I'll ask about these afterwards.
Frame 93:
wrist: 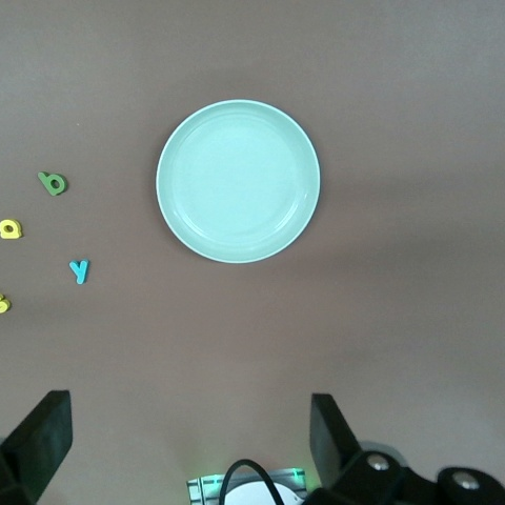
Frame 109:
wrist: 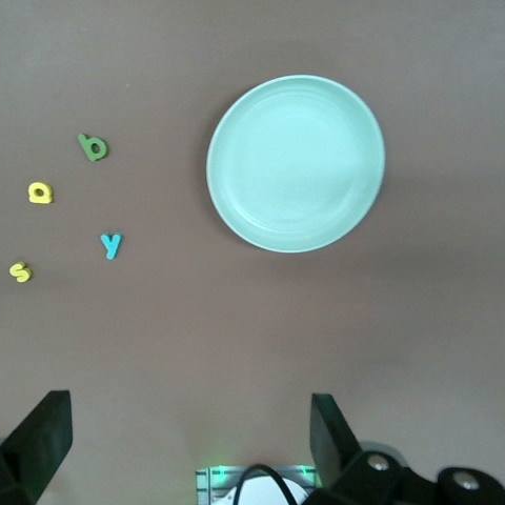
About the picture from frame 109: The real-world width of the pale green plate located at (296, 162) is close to 19.8cm.
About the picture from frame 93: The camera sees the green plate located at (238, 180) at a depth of 51.4cm.
